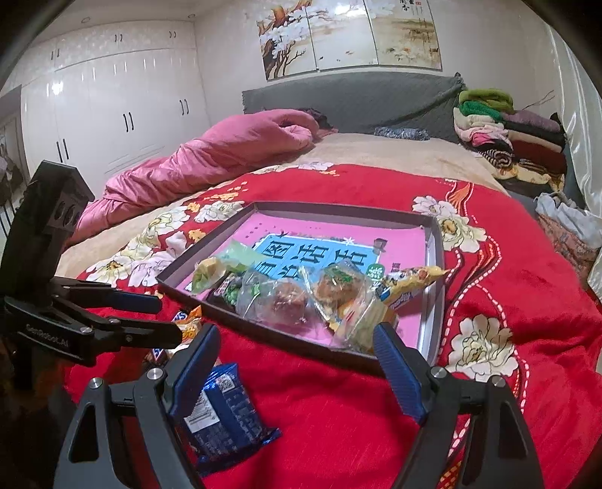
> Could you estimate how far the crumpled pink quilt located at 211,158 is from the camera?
726 mm
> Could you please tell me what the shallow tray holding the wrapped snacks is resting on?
A red floral cover on the bed
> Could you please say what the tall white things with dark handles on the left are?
Wardrobe or cupboard doors
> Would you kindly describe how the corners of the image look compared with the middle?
Darker, with black rounded corners
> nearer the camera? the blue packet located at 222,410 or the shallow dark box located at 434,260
The blue packet
